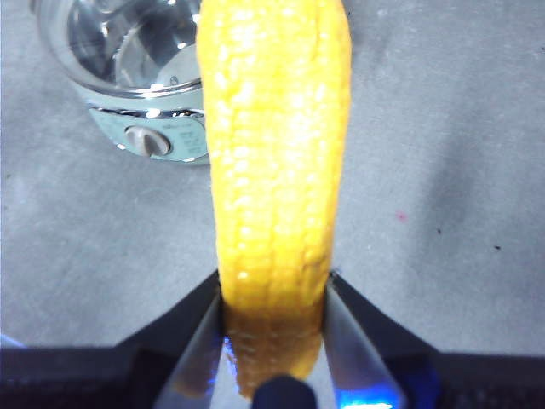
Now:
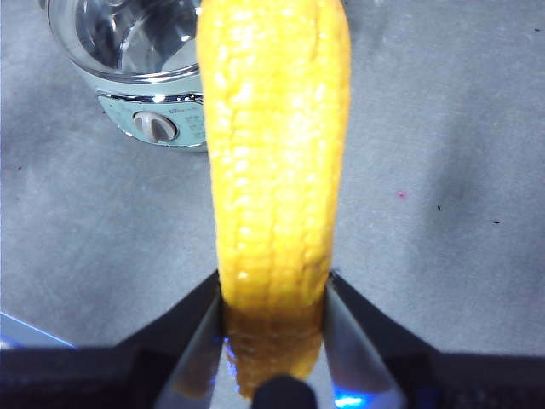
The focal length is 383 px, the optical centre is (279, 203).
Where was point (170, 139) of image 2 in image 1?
[164, 154]
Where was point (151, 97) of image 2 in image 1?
[144, 112]
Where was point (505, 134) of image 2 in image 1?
[508, 156]
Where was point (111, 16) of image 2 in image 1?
[104, 23]
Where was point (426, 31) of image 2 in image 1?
[430, 46]
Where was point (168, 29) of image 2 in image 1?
[164, 36]
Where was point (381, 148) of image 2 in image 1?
[381, 167]
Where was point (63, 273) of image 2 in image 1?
[50, 288]
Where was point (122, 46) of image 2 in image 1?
[115, 56]
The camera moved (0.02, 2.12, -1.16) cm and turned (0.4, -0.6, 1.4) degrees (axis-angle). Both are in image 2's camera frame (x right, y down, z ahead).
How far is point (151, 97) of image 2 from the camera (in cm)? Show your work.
Match in image 1: (144, 112)
Lens distortion: small
Without the rotation = (144, 112) rotated by (-0.4, 0.6, -1.4) degrees = (147, 118)
Disparity in y = 118 − 97 = 21 px
Pixels from centre = 118 − 203 = -85 px
Depth = (focal length × move down − pixels from centre × move ahead) / disparity = (383 × 2.12 − (-85) × (-1.16)) / 21 = (811.96 − 98.6) / 21 = 713.36 / 21 = 34.0 cm
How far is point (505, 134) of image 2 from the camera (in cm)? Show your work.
Match in image 1: (508, 156)
Lens distortion: small
Without the rotation = (508, 156) rotated by (-0.4, 0.6, -1.4) degrees = (512, 153)
Disparity in y = 153 − 134 = 19 px
Pixels from centre = 153 − 203 = -50 px
Depth = (focal length × move down − pixels from centre × move ahead) / disparity = (383 × 2.12 − (-50) × (-1.16)) / 19 = (811.96 − 58) / 19 = 753.96 / 19 = 39.7 cm
